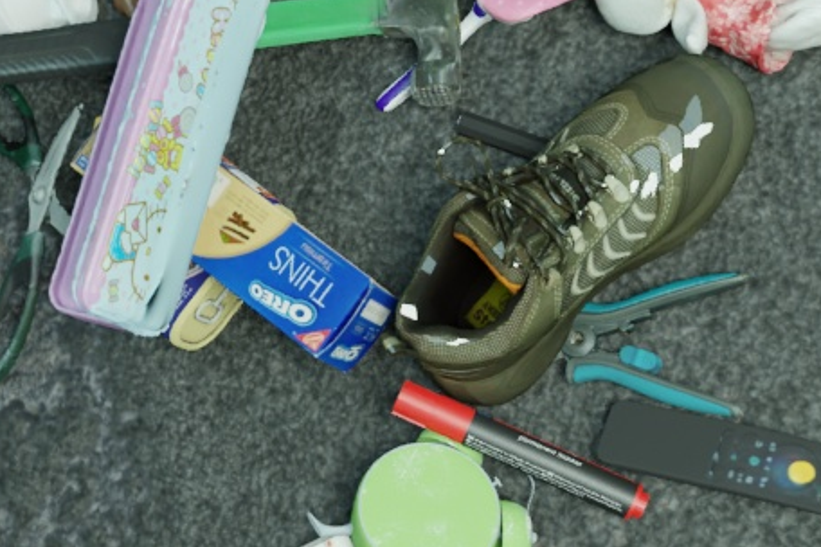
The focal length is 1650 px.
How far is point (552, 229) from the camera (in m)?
0.828
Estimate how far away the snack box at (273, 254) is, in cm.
96.3
